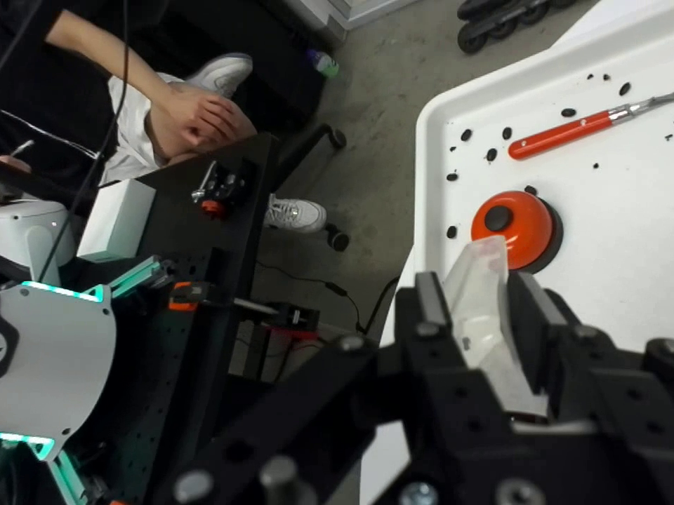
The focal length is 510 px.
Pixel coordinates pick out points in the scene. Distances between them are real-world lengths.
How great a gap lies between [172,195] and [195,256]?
13.5 cm

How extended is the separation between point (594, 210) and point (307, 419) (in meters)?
0.361

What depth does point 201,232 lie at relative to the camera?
0.575 meters

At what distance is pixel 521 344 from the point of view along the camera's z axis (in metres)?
0.148

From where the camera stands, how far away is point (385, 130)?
1.799 metres

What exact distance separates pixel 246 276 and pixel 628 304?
1.105ft

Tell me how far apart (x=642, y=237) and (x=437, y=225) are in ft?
0.576

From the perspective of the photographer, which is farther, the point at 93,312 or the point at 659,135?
the point at 93,312

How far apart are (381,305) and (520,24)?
0.950 metres

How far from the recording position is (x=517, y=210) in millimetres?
391

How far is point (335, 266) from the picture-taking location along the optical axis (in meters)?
1.709

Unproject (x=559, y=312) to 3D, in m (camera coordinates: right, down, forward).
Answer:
(0.061, 0.017, 0.137)

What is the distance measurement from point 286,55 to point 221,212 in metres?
1.644

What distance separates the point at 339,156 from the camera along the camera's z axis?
1.910 metres

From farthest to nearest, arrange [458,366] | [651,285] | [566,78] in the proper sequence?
[566,78] > [651,285] > [458,366]

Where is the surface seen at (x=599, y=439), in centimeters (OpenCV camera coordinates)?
(4.8, 3.4, 9.1)

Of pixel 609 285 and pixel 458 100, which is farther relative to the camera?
pixel 458 100

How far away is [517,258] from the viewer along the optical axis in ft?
1.285

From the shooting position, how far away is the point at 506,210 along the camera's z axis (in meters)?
0.392

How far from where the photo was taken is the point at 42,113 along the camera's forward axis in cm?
125.7

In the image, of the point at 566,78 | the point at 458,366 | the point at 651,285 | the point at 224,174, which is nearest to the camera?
the point at 458,366

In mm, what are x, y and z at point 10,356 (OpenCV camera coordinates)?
(-285, 92, 476)

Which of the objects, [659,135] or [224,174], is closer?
[659,135]
